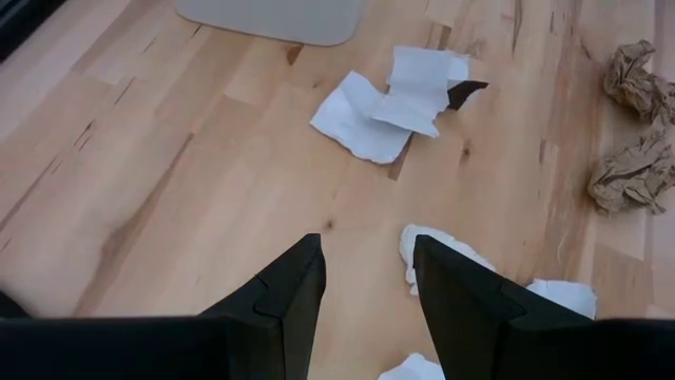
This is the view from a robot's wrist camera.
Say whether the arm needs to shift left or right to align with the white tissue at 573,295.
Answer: Right
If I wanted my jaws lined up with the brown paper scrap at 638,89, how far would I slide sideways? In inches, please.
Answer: 11.0 in right
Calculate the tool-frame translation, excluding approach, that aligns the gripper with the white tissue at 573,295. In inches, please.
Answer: 6.3 in right, then 3.9 in down
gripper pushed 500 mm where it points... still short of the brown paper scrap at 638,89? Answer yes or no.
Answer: No
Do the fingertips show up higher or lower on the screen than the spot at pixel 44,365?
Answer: Higher
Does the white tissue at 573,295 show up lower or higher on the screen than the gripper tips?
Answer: Lower
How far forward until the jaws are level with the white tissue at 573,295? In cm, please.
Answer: 11.3 cm
